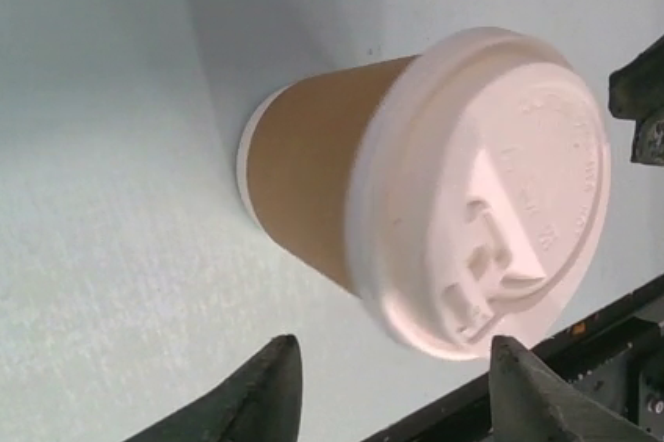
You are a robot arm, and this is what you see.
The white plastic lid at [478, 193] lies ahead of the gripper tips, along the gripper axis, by 3.5 centimeters.
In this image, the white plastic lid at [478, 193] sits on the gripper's right.
